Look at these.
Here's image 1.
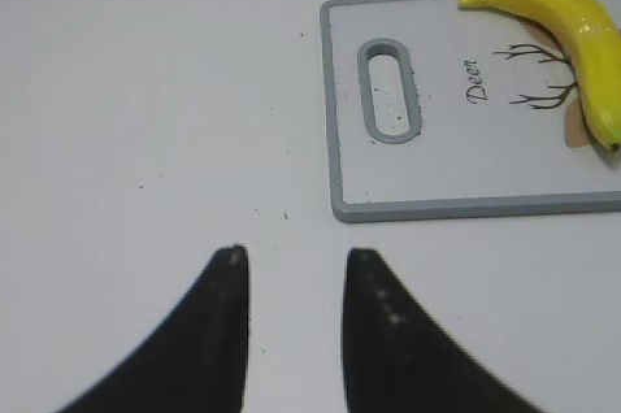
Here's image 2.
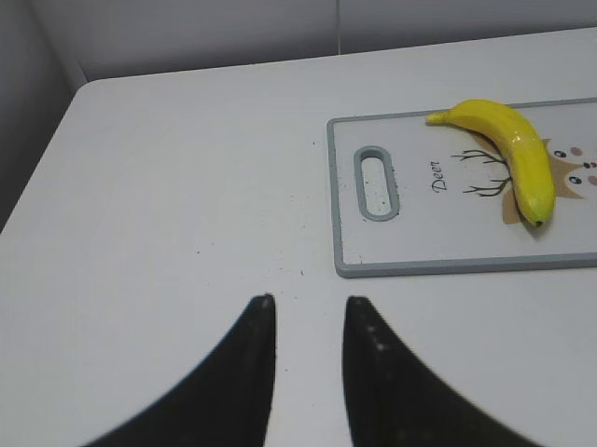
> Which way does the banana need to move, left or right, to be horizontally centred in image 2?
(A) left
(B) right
A
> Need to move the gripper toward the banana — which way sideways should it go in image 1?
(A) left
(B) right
B
